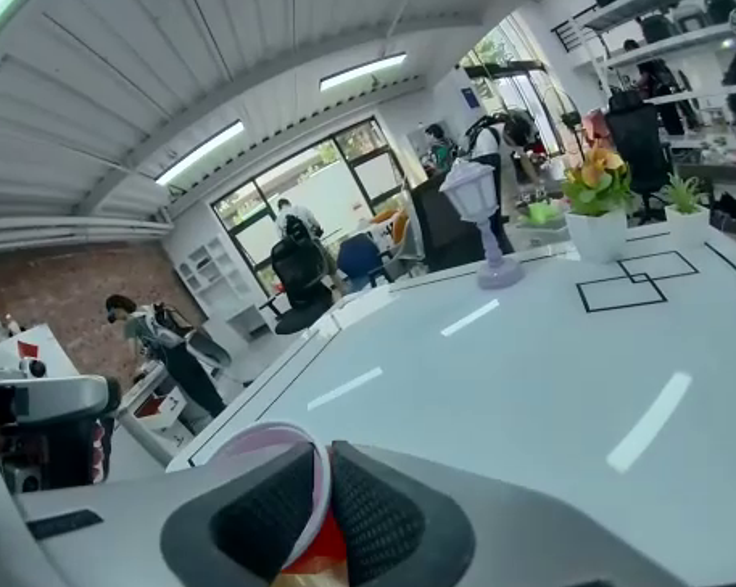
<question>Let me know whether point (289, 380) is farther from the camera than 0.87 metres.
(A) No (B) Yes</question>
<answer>A</answer>
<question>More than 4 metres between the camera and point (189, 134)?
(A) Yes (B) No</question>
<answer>B</answer>
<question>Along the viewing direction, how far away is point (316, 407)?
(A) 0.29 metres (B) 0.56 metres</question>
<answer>A</answer>
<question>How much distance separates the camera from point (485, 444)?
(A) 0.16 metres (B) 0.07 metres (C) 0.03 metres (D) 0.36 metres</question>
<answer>A</answer>
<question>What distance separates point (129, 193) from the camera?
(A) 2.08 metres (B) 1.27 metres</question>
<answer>A</answer>
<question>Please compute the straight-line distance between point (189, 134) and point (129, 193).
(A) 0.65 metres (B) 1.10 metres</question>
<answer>B</answer>
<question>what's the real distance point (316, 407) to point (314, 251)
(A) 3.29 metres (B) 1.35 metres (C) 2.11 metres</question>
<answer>C</answer>
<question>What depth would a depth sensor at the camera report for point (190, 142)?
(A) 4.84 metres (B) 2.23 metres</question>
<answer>B</answer>
